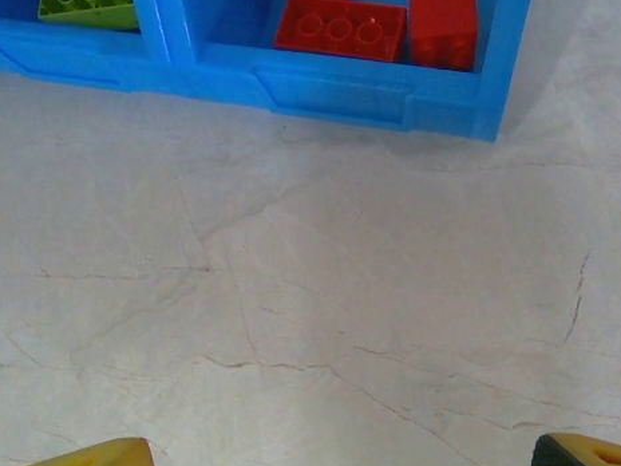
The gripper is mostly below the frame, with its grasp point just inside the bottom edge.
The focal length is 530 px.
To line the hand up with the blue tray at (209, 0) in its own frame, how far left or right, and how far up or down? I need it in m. 0.06 m left, 0.08 m up
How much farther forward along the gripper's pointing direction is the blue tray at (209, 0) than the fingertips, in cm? 20 cm
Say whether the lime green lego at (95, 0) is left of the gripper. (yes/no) yes
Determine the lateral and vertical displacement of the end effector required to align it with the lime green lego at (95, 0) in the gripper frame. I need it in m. 0.14 m left, 0.08 m up
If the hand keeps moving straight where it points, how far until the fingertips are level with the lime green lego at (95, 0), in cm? 27 cm
